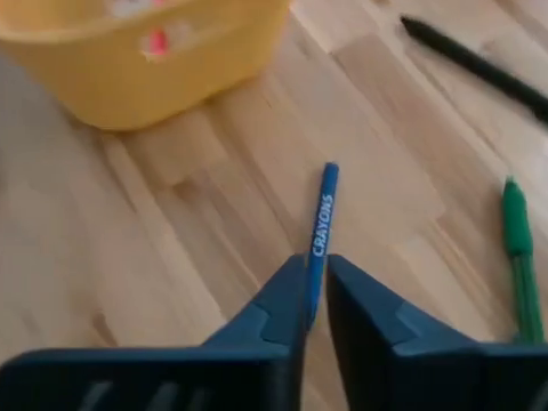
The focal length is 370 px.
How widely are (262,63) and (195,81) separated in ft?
0.133

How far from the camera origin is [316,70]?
22.0 cm

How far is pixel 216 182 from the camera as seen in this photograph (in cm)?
19.0

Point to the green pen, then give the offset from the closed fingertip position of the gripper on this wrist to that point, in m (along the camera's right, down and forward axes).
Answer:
(518,257), offset (0.110, 0.007, 0.073)

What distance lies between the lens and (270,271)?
17.4 centimetres

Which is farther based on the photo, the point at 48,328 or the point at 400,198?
the point at 400,198

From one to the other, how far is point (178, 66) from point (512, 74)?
0.203 meters

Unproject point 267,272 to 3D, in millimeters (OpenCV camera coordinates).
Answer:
(-3, 31, 174)

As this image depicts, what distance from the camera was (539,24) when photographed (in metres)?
0.246

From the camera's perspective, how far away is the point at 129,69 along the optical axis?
15.1 cm

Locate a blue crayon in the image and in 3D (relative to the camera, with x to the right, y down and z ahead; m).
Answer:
(320, 233), at (0.023, 0.014, 0.180)

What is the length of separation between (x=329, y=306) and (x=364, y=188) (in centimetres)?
10.5

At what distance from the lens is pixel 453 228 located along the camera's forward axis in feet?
0.615

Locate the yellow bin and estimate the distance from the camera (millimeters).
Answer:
[140,79], 160 millimeters

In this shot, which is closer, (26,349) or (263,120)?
(26,349)

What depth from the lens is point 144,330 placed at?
0.531 feet

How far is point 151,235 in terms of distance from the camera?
6.99 inches

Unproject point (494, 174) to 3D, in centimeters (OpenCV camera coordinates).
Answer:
(12.3, -1.7, 20.1)

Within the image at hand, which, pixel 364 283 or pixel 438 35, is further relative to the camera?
pixel 438 35

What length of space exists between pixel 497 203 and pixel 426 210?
0.133 feet
